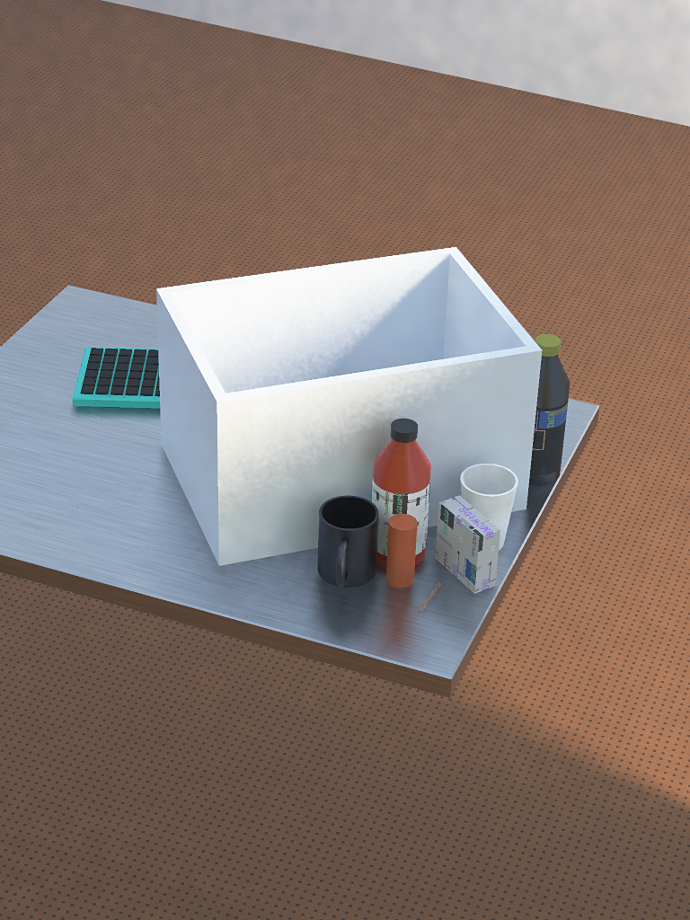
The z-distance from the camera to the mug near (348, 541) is 2.08 m.
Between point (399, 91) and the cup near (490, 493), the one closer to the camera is the cup near (490, 493).
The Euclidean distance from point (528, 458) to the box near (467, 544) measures 0.17 m.
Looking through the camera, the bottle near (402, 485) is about 2.08 m away.
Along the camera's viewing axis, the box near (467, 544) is 2.09 m out.
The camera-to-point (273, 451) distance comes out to 2.08 m.
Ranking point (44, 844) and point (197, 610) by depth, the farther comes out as point (44, 844).
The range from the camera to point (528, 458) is 2.21 m.
